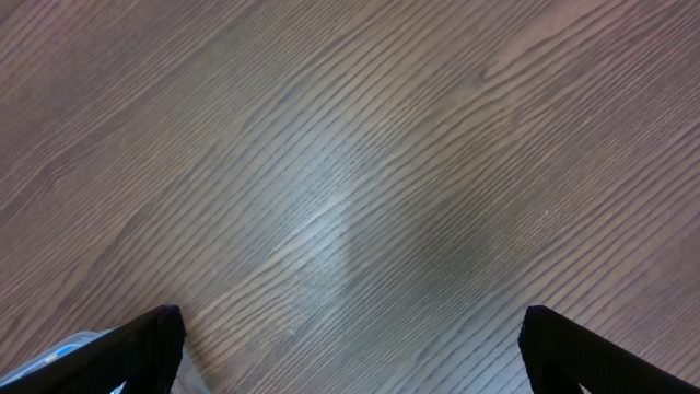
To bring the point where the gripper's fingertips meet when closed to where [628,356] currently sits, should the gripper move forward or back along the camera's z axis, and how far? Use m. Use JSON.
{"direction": "back", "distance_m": 0.030}

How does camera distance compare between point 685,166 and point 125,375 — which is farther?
point 685,166

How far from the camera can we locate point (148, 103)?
1.192 ft

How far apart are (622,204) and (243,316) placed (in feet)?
1.244

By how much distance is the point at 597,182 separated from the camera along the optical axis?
33.3 centimetres

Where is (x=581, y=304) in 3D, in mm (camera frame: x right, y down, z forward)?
(220, 102, 330)

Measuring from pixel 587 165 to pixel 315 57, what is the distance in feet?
0.929

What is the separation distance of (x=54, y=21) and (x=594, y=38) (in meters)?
0.551

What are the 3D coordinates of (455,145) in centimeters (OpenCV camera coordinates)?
(10.5, -4.9, 34.3)

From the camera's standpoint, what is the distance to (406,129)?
1.135 feet

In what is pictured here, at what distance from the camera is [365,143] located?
34.8cm

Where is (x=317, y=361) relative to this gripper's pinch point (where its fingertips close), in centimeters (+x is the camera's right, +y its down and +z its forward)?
(-2.8, 12.6, 24.8)

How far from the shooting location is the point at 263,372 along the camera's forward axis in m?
0.346

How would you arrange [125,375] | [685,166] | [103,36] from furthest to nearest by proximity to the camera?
[103,36]
[685,166]
[125,375]

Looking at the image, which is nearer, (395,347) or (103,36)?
(395,347)

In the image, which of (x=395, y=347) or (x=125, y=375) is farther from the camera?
(x=395, y=347)

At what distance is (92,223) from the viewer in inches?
14.27

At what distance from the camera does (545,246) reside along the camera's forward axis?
334mm

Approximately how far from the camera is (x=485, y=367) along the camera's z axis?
33.3 cm

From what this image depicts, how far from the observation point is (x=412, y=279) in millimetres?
340

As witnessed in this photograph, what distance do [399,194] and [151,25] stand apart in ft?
1.018

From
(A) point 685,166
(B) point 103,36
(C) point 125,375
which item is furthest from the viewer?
(B) point 103,36

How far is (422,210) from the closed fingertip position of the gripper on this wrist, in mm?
259

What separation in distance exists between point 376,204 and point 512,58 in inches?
7.60

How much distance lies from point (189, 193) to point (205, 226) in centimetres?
3.7

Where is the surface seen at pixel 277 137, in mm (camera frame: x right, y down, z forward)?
(-69, -58, 354)

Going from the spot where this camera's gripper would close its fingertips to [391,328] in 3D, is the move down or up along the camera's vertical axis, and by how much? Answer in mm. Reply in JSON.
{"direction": "down", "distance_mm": 93}
